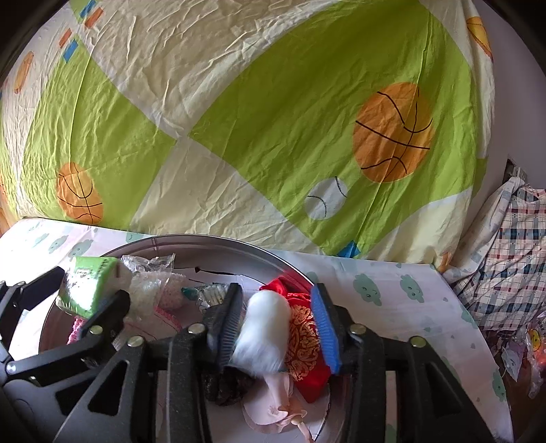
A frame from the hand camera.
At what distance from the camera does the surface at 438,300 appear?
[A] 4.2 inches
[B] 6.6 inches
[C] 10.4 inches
[C] 10.4 inches
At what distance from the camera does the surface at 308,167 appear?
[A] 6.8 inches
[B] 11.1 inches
[B] 11.1 inches
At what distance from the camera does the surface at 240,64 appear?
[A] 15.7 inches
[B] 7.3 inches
[B] 7.3 inches
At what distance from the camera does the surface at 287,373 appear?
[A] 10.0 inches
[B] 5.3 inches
[B] 5.3 inches
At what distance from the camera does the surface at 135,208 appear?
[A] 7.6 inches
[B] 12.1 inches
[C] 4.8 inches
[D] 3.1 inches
[B] 12.1 inches
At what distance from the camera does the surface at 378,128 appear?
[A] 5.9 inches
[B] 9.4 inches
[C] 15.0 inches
[B] 9.4 inches
